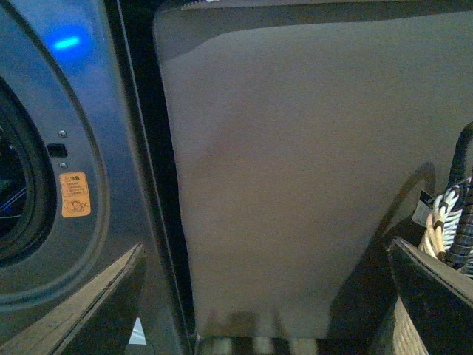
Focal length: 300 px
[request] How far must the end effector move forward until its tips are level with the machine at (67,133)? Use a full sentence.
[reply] The along-axis distance from the fingertips to the machine at (67,133) works out to 208 mm.
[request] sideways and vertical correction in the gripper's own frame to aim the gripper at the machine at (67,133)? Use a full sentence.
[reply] To center the machine at (67,133) on the tool axis, the gripper moves 183 mm left and 38 mm down.
